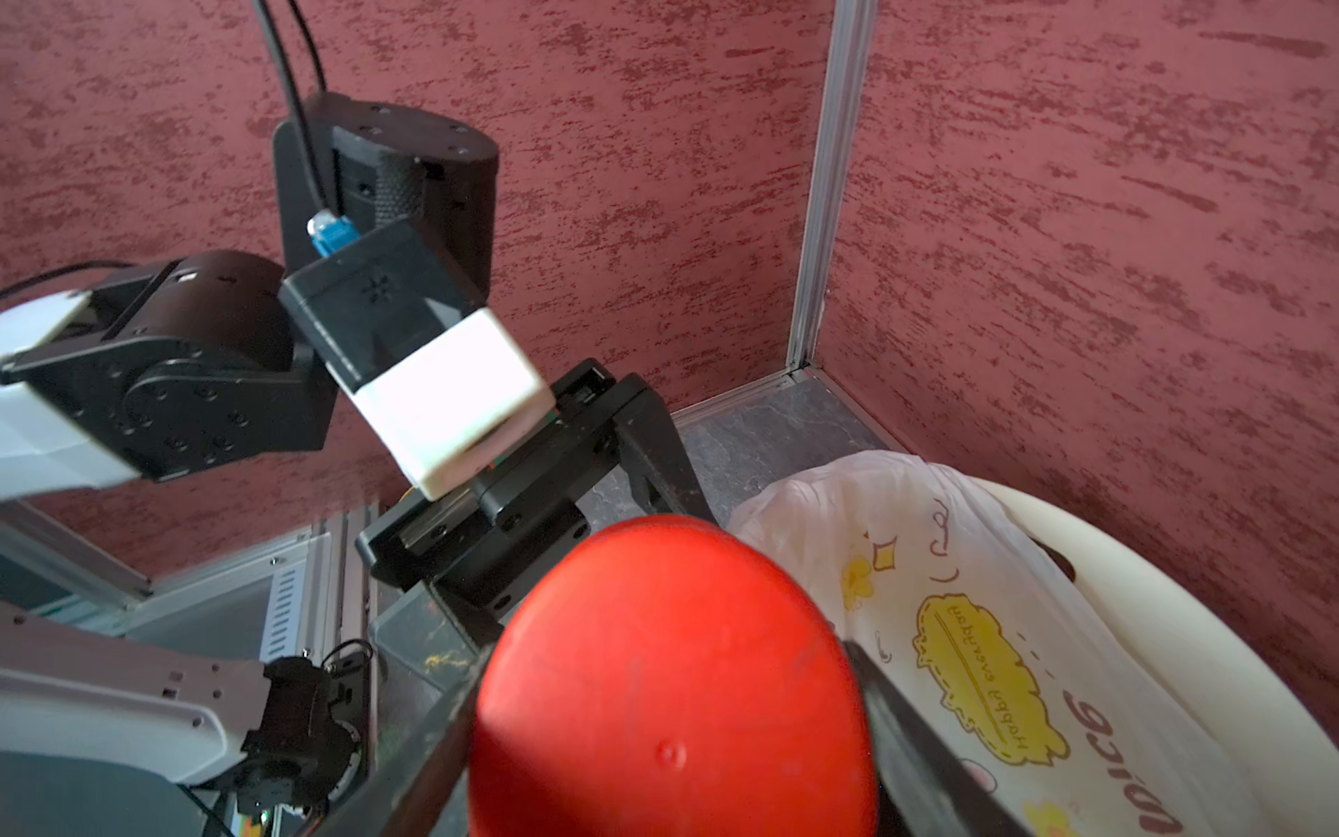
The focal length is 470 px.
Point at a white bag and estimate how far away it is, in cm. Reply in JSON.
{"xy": [927, 579], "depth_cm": 30.7}
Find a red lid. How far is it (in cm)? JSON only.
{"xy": [671, 713], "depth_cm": 7.3}
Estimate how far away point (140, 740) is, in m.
0.302
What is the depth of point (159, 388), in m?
0.163
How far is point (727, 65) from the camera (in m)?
0.531
